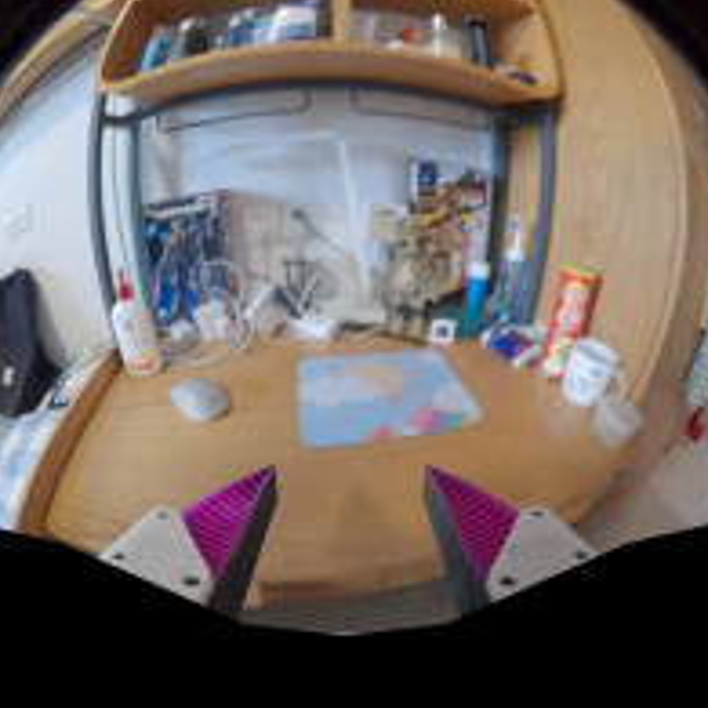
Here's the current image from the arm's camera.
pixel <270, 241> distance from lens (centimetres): 66.1
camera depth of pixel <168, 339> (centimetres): 65.6
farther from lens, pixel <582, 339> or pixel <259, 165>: pixel <259, 165>
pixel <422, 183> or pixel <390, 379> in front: pixel <390, 379>
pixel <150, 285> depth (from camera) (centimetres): 62.2
